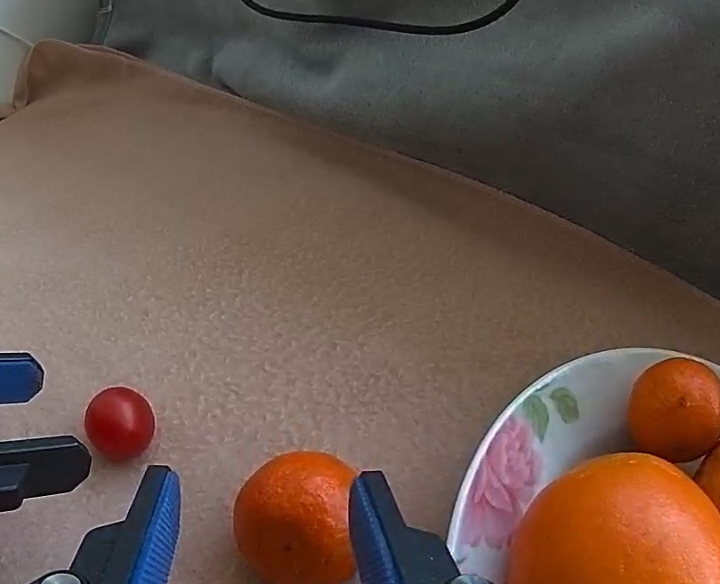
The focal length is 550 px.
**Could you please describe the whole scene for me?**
Blue and black gripper fingers reach in from the bottom and left edges over a brownish, fabric-like surface, where a small round red item and an orange citrus fruit are lying. At the lower right is a white dish with a pink flower design, holding more orange fruit. Grey fabric and a black cord can be seen at the top.

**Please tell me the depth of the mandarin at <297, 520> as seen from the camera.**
About 0.131 m

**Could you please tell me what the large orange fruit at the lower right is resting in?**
It is in a white dish with a pink flower on it.

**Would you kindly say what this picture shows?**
It shows gripper fingers near some round red and orange produce on a brown surface, with a floral dish of fruit to one side.

